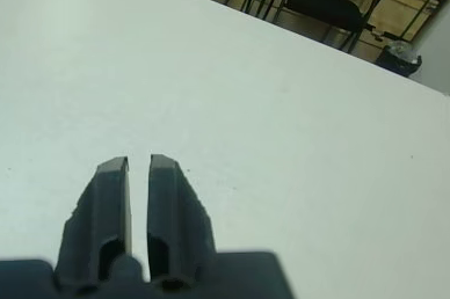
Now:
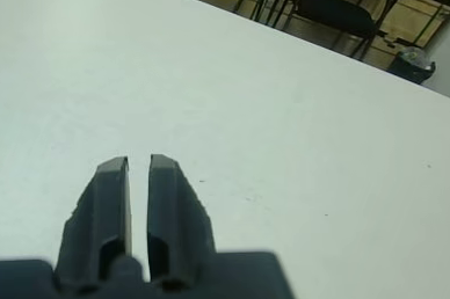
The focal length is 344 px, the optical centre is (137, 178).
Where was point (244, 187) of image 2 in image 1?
[231, 176]
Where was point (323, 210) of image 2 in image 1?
[309, 199]
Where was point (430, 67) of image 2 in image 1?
[417, 61]
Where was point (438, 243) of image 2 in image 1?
[422, 231]
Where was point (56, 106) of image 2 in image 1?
[42, 95]
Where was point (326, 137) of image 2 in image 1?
[313, 127]
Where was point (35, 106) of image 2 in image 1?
[20, 95]
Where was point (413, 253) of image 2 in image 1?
[397, 240]
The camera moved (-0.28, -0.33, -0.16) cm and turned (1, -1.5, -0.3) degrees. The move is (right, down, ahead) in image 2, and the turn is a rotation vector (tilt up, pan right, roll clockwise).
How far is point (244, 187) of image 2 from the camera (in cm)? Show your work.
Match in image 1: (231, 176)
Lens distortion: small
Without the rotation = (231, 176) rotated by (-1, 1.5, 0.3) degrees = (241, 183)
Shift in y = 183 − 187 = -4 px, too small to triangulate
Depth ≈ 28.8 cm
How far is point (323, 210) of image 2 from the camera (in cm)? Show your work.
Match in image 1: (309, 199)
Lens distortion: small
Without the rotation = (309, 199) rotated by (-1, 1.5, 0.3) degrees = (321, 206)
Shift in y = 206 − 210 = -4 px, too small to triangulate
Depth ≈ 28.7 cm
